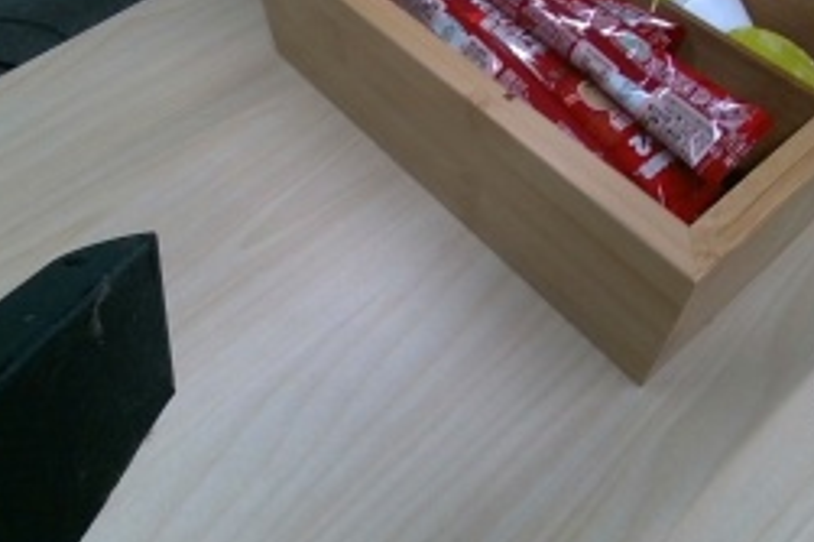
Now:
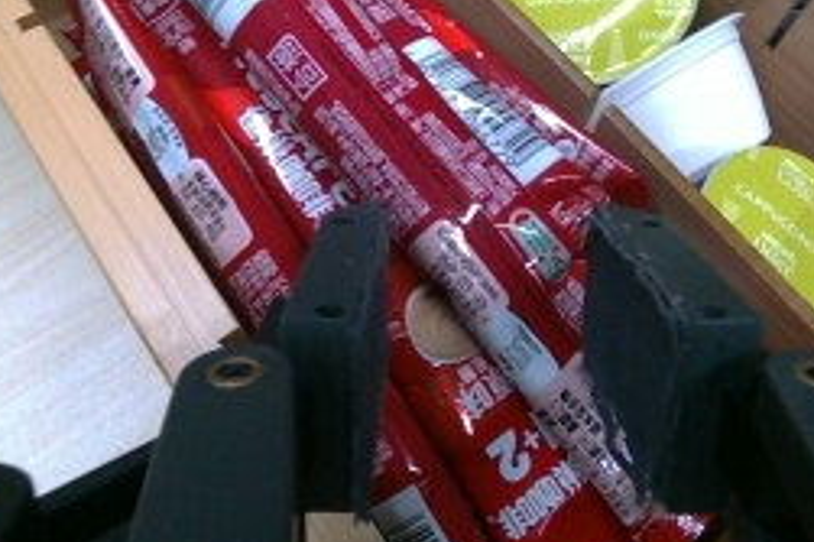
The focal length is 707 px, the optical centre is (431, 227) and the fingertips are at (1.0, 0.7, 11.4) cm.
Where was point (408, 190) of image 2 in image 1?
[566, 31]
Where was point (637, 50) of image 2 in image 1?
out of view
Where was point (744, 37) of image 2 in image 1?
out of view
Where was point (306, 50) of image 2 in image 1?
out of view
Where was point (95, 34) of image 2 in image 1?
out of view
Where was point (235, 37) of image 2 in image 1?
out of view
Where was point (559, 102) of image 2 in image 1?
[635, 2]
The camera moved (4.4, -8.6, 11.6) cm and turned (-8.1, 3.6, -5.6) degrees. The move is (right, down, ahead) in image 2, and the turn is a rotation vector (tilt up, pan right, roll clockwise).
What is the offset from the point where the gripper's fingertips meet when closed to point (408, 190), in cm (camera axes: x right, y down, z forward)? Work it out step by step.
Match in image 1: (566, 31)
Lens distortion: small
Without the rotation = (566, 31) rotated by (8.1, -3.6, 5.6) degrees = (550, -66)
Disparity in y = -66 - 190 = -256 px
Pixels from centre = -66 - 227 = -293 px
Depth = (focal length * move down - pixels from centre * move ahead) / disparity = (707 * (-8.6) - (-293) * 11.6) / (-256) = (-6080.2 - (-3398.8)) / (-256) = -2681.4 / (-256) = 10.5 cm
Right of the camera = (x - centre x) * depth / focal length = (408 - 431) * 10.5 / 707 = -0.3 cm
Down from the camera = (y - centre y) * depth / focal length = (190 - 227) * 10.5 / 707 = -0.5 cm
Offset = (right, down, depth) - fingertips = (-0.3, -0.5, 10.5) - (1.0, 0.7, 11.4) = (-1.3, -1.2, -0.9) cm
Between the fingers? maybe
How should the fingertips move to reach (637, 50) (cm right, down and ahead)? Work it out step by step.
Match in image 1: out of view, so can't triangulate
Depth by eye ~ 16.2 cm
Right of the camera = (x - centre x) * depth / focal length = (637 - 431) * 16.2 / 707 = 4.7 cm
Down from the camera = (y - centre y) * depth / focal length = (50 - 227) * 16.2 / 707 = -4.1 cm
Offset = (right, down, depth) - fingertips = (4.7, -4.1, 16.2) - (1.0, 0.7, 11.4) = (3.7, -4.8, 4.8) cm
Between the fingers? no
